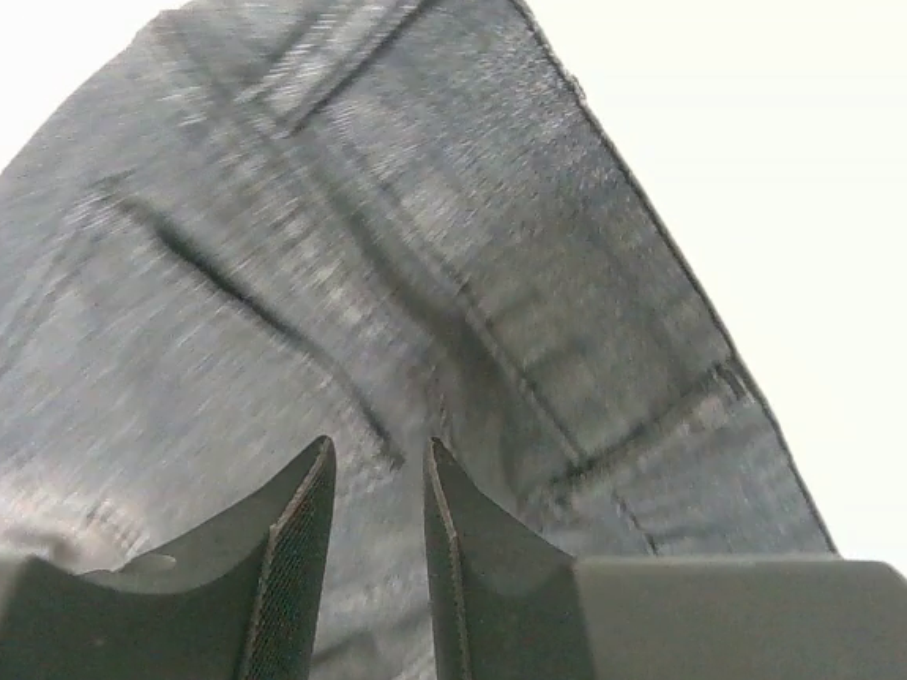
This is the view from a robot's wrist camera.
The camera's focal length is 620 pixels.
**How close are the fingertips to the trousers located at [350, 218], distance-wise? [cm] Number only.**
6.1

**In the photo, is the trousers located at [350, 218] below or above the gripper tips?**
above

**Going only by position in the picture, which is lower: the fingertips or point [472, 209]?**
the fingertips

